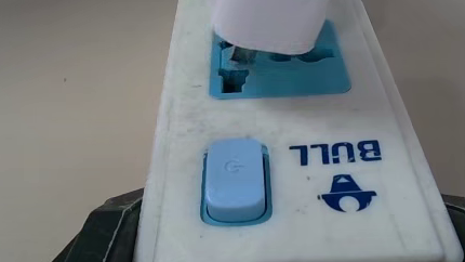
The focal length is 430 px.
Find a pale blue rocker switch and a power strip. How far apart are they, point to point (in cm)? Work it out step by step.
Pale blue rocker switch: pixel (233, 183), depth ≈ 7.6 cm
Power strip: pixel (288, 183), depth ≈ 7.8 cm
Difference across the image ≈ 1.0 cm
Depth difference = 7.8 − 7.6 = 0.2 cm
Total distance = √(difference across the image² + depth difference²) = √(1.0² + 0.2²) = 1.0 cm
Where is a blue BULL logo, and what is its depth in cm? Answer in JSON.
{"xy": [341, 172], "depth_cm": 7.9}
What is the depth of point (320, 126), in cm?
8.7
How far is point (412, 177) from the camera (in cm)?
7.8
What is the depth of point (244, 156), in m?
0.080
